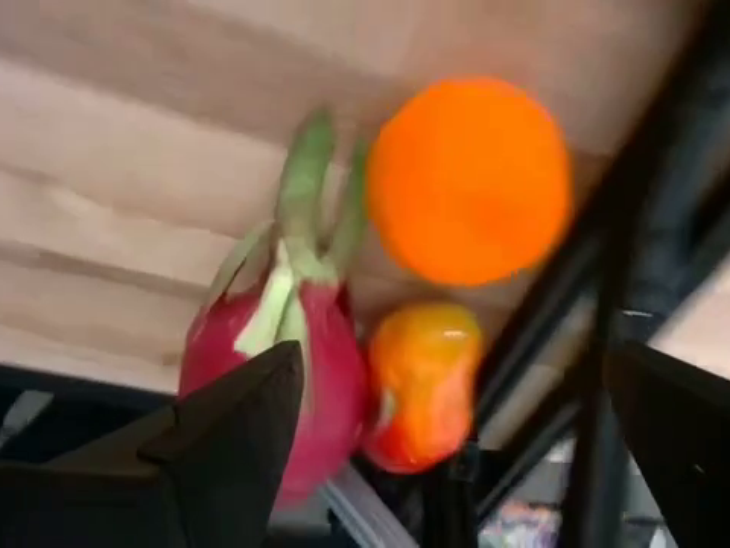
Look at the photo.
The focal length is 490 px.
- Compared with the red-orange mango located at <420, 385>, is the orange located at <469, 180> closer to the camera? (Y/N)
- Y
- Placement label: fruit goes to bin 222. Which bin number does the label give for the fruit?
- Bin 222
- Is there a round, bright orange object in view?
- Yes, there is.
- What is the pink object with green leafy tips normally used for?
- Eating as a fruit
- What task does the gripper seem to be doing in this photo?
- It seems to be reaching in to pick up or sort pieces of fruit.
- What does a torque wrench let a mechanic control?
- It lets a mechanic control how tightly a bolt or nut is turned.
